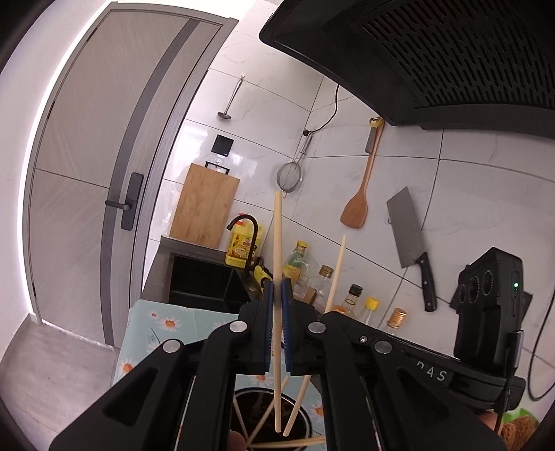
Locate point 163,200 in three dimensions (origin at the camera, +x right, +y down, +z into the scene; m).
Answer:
(-0.548, -0.150, 0.907)

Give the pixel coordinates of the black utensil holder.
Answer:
[298, 422]

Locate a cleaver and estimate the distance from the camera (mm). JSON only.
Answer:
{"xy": [411, 232], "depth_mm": 420}

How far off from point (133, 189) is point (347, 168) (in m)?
0.934

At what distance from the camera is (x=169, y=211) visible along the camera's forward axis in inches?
36.67

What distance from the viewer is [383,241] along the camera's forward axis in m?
0.503

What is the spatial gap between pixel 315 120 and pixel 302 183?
0.361 meters

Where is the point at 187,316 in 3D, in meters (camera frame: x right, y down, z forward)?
(-0.255, 0.234, 0.527)

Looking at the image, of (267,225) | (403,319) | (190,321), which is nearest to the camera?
(403,319)

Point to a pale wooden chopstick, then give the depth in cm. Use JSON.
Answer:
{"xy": [278, 250], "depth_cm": 12.9}

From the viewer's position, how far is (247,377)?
390mm

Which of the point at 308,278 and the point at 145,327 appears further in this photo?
the point at 308,278

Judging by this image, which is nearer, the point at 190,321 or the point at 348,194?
the point at 190,321

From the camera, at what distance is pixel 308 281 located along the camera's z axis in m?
0.548

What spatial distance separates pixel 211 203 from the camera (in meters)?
0.977

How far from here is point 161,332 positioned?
0.418 meters

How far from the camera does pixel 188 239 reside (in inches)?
38.25

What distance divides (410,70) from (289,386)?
2.407ft

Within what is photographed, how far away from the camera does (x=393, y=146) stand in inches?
20.49

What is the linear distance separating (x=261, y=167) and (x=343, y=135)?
446 mm
